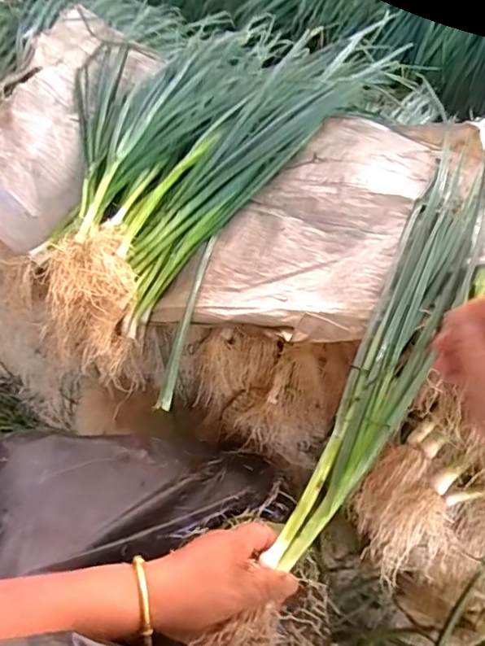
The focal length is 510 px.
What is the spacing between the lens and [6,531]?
54.6cm

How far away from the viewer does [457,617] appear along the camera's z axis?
2.003 ft

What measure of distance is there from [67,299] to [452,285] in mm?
458

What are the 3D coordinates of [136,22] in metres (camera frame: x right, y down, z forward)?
(-0.213, -0.603, 1.024)

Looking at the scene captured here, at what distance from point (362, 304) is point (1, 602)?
0.44 meters

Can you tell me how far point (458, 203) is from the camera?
2.075 feet

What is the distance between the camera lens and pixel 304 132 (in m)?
0.80

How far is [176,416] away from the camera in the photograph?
795 mm

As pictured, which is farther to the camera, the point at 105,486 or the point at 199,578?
the point at 105,486

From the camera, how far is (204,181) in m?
0.75

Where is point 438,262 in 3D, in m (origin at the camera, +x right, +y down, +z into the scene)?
(0.223, -0.069, 0.580)

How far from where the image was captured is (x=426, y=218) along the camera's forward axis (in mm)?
629

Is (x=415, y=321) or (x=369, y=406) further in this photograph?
(x=415, y=321)

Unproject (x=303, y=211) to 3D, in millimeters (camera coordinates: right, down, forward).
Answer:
(85, -156, 715)

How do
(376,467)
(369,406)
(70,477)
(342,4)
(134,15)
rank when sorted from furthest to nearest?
(342,4) > (134,15) > (70,477) > (376,467) > (369,406)

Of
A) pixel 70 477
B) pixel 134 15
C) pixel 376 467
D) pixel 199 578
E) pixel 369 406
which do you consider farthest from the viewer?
pixel 134 15

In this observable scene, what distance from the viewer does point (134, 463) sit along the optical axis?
0.66m

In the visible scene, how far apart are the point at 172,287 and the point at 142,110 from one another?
0.30 m

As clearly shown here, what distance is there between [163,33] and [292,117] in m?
0.46

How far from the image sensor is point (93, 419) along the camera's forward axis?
1.05m

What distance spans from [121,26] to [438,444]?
93.1 cm

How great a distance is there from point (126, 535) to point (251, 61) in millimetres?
859
